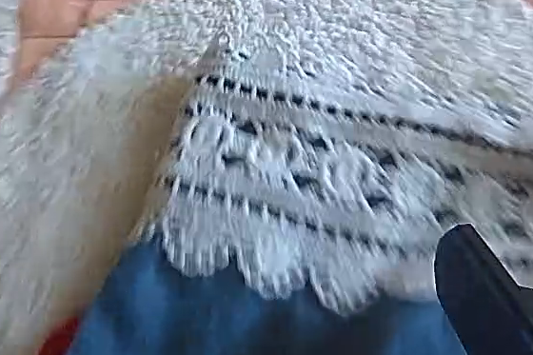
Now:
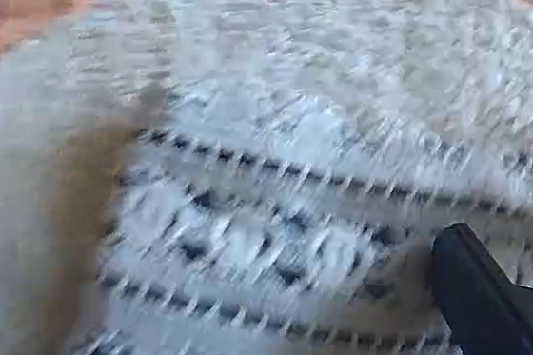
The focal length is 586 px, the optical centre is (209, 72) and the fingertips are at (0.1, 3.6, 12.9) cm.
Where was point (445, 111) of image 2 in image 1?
[443, 75]
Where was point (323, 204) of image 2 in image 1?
[335, 130]
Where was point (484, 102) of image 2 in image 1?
[477, 71]
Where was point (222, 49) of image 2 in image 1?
[268, 26]
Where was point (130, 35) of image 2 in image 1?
[198, 14]
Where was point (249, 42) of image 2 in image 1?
[290, 22]
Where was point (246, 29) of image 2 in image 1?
[288, 12]
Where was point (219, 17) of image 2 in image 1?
[268, 2]
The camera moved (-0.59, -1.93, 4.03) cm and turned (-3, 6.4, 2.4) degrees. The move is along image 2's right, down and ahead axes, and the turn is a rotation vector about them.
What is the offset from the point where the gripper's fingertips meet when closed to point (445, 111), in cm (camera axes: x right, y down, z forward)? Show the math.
Same point in image 1: (443, 75)
Lens distortion: noticeable, but triangulation still works here
Corrected for the turn = (443, 75) rotated by (3, -6.4, -2.4) degrees = (370, 37)
Disparity in x = 370 - 445 = -75 px
Pixels from centre = 370 - 209 = 161 px
Depth = (focal length * move right - pixels from centre * move ahead) / disparity = (586 * (-0.59) - 161 * 4.03) / (-75) = (-345.74 - 648.83) / (-75) = -994.57 / (-75) = 13.3 cm
Right of the camera: about 5.7 cm
Down from the camera: about 1.0 cm
From the fingertips = (right, down, depth) - fingertips = (5.7, 1.0, 13.3) - (0.1, 3.6, 12.9) = (5.6, -2.6, 0.4) cm
Is that point where the fingertips would close? no
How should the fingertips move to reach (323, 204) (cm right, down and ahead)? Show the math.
Same point in image 1: (335, 130)
Lens distortion: small
Corrected for the turn = (335, 130) rotated by (3, -6.4, -2.4) degrees = (269, 95)
Disparity in y = 95 - 204 = -109 px
Pixels from centre = 95 - 72 = 23 px
Depth = (focal length * move down - pixels from centre * move ahead) / disparity = (586 * (-1.93) - 23 * 4.03) / (-109) = (-1130.98 - 92.69) / (-109) = -1223.67 / (-109) = 11.2 cm
Right of the camera = (x - centre x) * depth / focal length = (323 - 209) * 11.2 / 586 = 2.2 cm
Down from the camera = (y - centre y) * depth / focal length = (204 - 72) * 11.2 / 586 = 2.5 cm
From the fingertips = (right, down, depth) - fingertips = (2.2, 2.5, 11.2) - (0.1, 3.6, 12.9) = (2.1, -1.1, -1.7) cm
Is that point where the fingertips would close? maybe
